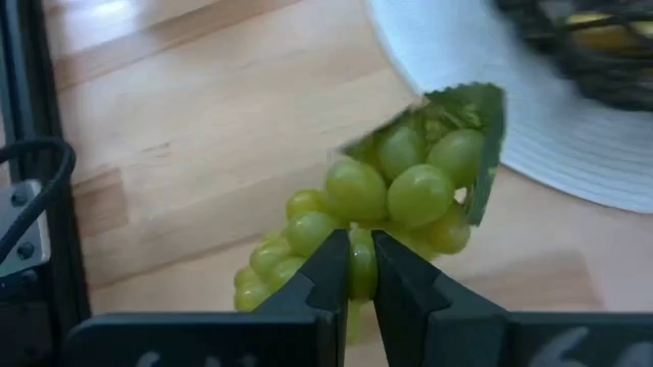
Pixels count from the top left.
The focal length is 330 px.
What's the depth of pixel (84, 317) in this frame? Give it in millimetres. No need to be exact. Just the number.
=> 187
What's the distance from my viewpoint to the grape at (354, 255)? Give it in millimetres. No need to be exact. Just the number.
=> 90
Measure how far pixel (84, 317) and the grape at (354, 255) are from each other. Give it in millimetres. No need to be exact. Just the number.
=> 184
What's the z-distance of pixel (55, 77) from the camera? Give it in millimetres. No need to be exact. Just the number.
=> 223
